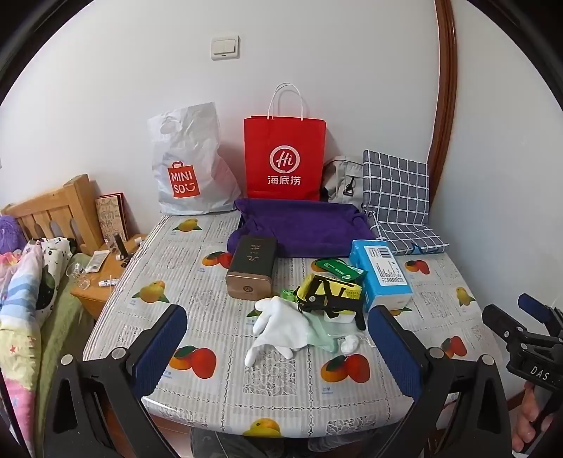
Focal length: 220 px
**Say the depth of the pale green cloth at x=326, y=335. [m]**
0.321 m

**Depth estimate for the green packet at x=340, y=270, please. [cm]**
42.8 cm

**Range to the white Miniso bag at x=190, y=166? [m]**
0.495 m

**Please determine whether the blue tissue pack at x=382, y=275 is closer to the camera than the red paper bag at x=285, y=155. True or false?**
true

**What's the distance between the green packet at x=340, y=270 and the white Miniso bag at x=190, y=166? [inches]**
17.2 in

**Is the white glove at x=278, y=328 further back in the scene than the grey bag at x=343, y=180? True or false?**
false

